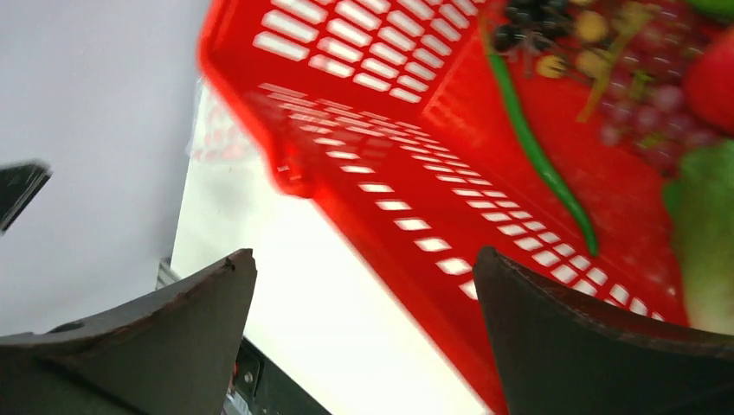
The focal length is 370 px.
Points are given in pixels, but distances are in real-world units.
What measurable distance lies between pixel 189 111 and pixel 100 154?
0.189 meters

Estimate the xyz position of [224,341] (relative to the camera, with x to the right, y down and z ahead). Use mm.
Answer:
(-43, 42, 115)

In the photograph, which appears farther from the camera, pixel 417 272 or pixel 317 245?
pixel 317 245

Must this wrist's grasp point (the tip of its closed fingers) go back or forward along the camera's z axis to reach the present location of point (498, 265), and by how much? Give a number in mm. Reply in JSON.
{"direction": "back", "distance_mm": 28}

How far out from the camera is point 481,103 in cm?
34.1

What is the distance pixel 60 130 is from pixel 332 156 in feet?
2.234

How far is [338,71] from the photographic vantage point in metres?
0.306

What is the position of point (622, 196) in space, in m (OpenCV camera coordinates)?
(0.197, -0.008, 0.277)

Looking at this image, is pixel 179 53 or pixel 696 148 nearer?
pixel 696 148

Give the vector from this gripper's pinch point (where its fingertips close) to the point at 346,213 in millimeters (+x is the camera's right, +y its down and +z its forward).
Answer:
(-7, -15, 30)

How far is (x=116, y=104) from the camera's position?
70.2 centimetres

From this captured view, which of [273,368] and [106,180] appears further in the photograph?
[106,180]

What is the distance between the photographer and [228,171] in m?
0.659

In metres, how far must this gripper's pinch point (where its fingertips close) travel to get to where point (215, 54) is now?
0.186

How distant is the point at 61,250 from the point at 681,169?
0.931 m

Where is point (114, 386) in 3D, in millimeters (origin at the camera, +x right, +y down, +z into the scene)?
(-44, 32, 66)

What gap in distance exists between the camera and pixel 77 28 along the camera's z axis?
0.627 metres

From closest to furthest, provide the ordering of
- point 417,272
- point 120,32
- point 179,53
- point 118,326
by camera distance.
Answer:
point 118,326 → point 417,272 → point 120,32 → point 179,53

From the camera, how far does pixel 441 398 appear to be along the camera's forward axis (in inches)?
15.30

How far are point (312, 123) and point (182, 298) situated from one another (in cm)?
17.9

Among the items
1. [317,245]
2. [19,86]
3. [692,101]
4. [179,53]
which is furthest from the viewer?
[179,53]

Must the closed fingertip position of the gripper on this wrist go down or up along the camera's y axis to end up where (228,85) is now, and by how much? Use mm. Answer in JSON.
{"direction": "up", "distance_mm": 94}

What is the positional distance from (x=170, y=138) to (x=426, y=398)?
71.2 cm

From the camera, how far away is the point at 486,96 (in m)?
0.338

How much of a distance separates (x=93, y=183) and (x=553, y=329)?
2.793 feet

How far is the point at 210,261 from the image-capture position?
27.57 inches

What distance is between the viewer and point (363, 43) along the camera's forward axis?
0.302 m
